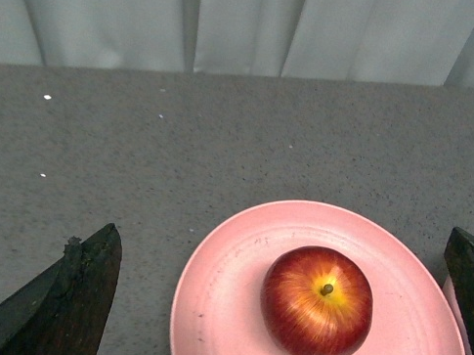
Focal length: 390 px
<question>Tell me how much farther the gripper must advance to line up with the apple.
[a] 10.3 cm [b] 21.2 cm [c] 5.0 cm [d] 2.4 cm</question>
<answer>[a] 10.3 cm</answer>
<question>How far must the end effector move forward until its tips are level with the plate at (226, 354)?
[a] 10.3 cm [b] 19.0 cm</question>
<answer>[a] 10.3 cm</answer>
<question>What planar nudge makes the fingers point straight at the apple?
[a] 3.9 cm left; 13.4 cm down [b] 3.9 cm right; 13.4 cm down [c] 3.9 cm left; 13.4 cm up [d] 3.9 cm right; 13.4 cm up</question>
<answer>[b] 3.9 cm right; 13.4 cm down</answer>
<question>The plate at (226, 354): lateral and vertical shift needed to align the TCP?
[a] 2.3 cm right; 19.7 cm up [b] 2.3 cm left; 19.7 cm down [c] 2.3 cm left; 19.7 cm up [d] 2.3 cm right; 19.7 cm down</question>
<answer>[b] 2.3 cm left; 19.7 cm down</answer>
